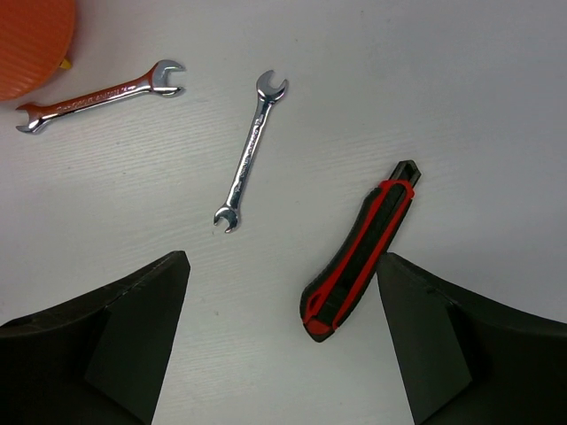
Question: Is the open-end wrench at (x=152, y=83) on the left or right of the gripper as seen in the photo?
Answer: left

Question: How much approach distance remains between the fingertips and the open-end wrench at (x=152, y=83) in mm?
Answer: 181

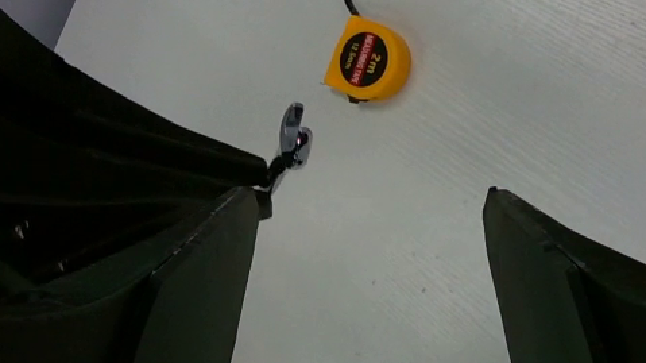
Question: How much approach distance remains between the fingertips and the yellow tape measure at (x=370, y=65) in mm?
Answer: 198

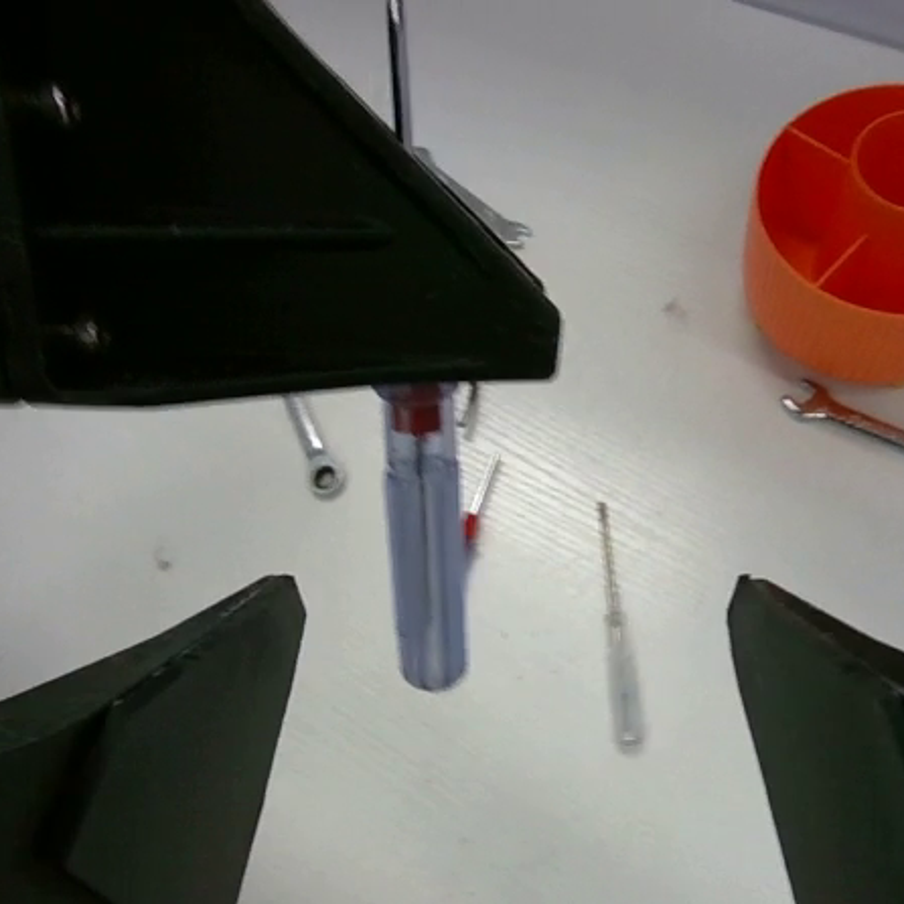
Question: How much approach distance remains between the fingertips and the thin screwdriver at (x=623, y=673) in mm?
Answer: 124

